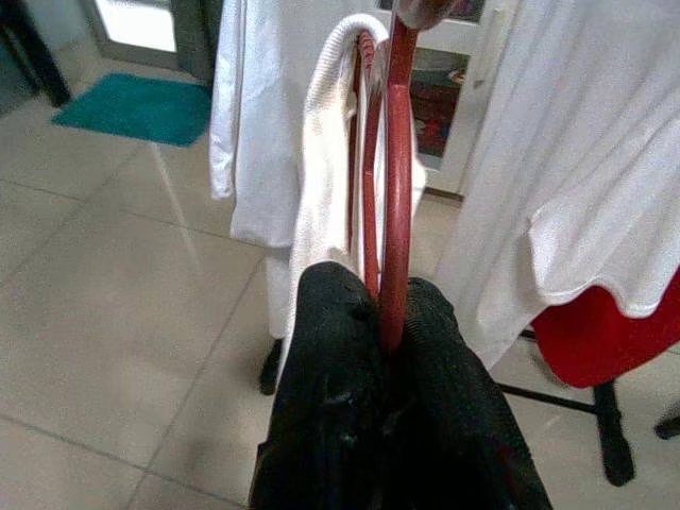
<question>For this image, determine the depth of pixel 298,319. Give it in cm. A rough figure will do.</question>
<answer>about 7 cm</answer>
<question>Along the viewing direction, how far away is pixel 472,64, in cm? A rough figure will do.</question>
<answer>about 90 cm</answer>
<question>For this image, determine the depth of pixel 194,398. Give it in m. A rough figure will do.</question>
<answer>about 0.85 m</answer>
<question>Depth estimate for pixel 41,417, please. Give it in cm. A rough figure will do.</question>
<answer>about 83 cm</answer>
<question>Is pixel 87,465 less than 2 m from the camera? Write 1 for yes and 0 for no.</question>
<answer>1</answer>
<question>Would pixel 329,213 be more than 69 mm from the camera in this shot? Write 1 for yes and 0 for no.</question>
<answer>1</answer>
